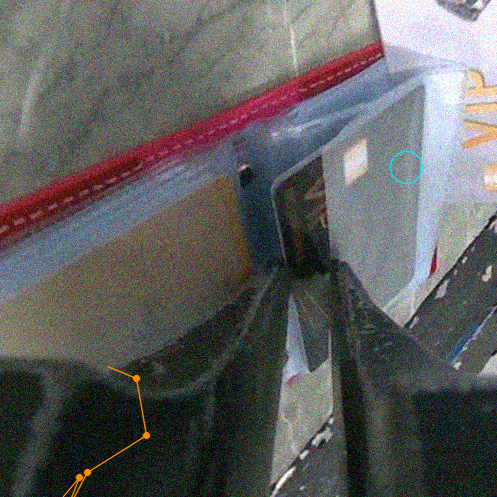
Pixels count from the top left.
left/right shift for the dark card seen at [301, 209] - left: 8mm
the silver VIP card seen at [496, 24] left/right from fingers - right: 40mm
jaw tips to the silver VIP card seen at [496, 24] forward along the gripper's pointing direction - 41mm
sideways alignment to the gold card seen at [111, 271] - left: 45mm
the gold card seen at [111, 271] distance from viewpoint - 108mm
